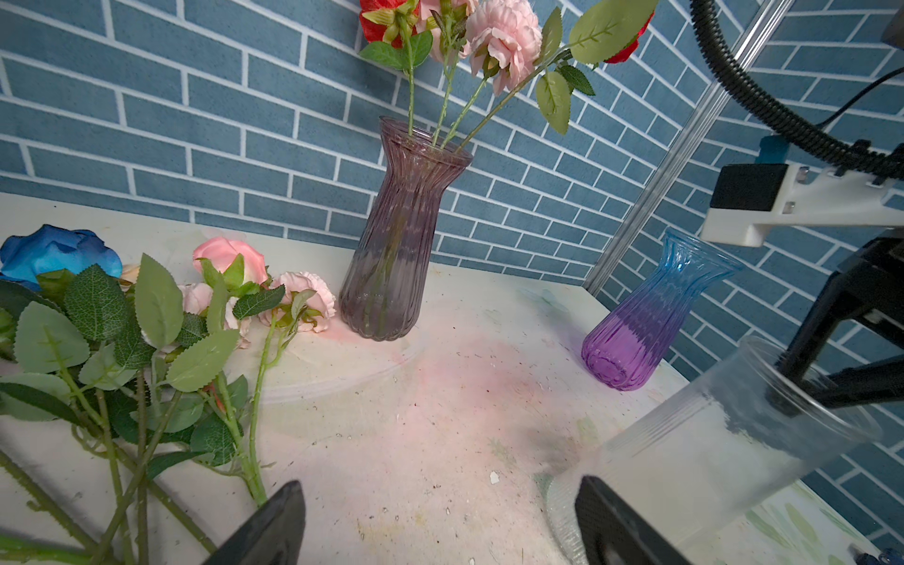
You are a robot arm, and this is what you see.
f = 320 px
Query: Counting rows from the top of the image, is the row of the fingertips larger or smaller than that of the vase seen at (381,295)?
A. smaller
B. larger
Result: B
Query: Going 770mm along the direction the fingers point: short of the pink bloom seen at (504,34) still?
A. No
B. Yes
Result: A
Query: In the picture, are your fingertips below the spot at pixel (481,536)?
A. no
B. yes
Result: A
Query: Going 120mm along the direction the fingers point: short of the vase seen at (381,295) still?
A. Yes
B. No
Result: A
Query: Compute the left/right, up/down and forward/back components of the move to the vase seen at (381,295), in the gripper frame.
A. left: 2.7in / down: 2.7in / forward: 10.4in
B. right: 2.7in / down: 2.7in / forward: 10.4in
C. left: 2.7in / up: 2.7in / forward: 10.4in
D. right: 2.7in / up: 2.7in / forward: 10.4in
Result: A
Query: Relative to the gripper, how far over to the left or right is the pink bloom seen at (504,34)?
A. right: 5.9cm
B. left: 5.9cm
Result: A
